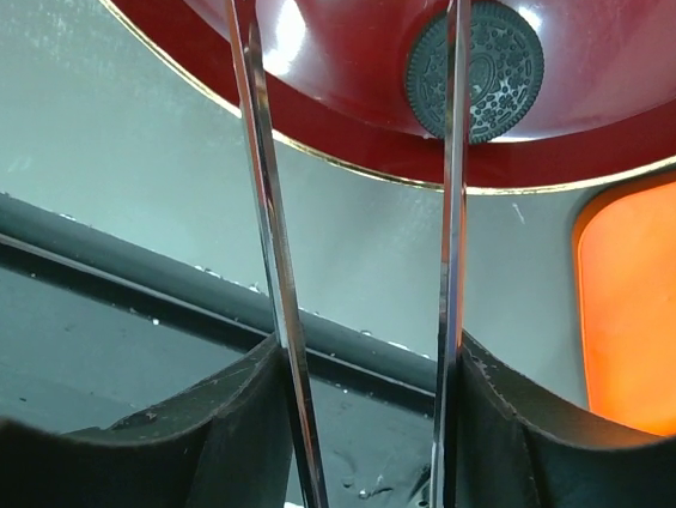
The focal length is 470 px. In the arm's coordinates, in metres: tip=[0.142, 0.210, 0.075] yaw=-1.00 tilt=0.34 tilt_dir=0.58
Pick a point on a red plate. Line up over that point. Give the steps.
Red plate: pixel (655, 58)
Where the gripper would land: (373, 234)
Gap right in the image ≈ 0.098 m
Gap up in the image ≈ 0.075 m
Image right, in the arm's axes = (cos(yaw), sin(yaw)) = (cos(-1.00), sin(-1.00)) = (0.540, -0.841)
Image up, in the arm's axes = (-sin(yaw), cos(yaw)) = (0.841, 0.540)
Move = gap right · image right + gap up · image up = 0.098 · (0.540, -0.841) + 0.075 · (0.841, 0.540) = (0.116, -0.042) m
Goal = tip + move = (0.142, 0.210) + (0.116, -0.042) = (0.258, 0.168) m
Distance to move = √(0.116² + (-0.042)²) = 0.123 m
Lined up before moving (within 0.02 m)? 0.123 ≥ 0.02, so no
